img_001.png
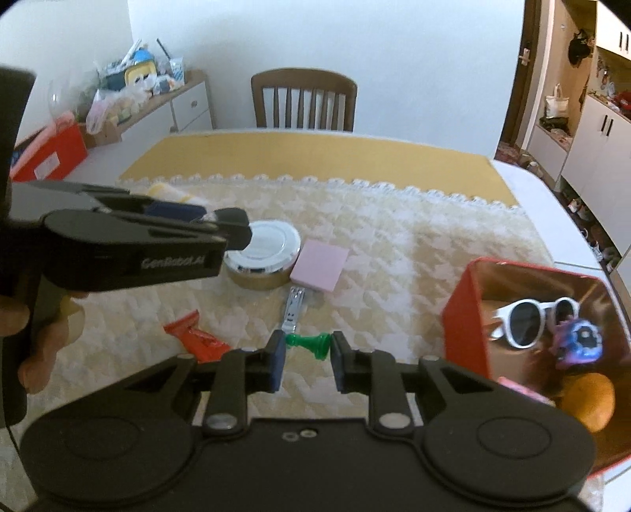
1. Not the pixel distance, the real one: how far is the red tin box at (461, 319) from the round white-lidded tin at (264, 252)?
approx. 17.8cm
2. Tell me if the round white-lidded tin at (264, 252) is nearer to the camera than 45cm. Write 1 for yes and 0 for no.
1
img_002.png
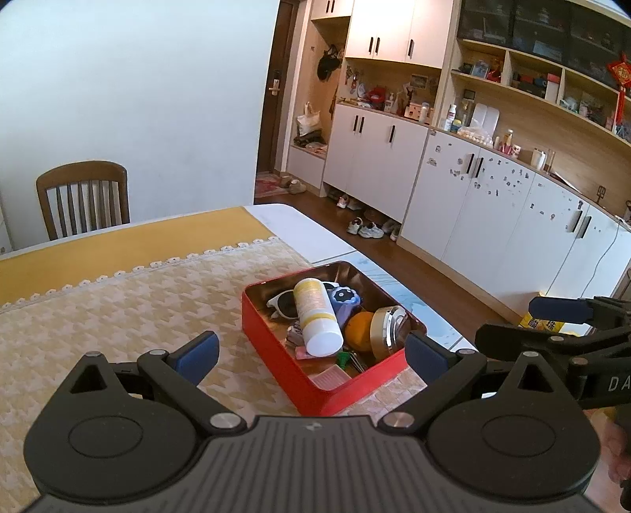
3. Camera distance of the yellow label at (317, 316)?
approx. 34.1cm
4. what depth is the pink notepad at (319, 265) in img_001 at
approx. 26.0cm
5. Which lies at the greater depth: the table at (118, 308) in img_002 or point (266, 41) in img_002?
point (266, 41) in img_002
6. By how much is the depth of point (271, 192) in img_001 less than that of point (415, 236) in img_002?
178.6cm
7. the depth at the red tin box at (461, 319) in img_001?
approx. 19.8cm
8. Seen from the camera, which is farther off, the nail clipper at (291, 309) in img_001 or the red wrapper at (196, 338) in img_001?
the nail clipper
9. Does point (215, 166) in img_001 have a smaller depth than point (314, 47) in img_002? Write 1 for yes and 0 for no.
1
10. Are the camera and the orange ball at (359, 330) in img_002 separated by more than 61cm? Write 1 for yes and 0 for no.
0
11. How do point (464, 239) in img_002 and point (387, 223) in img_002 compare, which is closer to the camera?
point (464, 239) in img_002
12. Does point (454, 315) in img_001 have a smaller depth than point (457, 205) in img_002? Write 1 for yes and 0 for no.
1
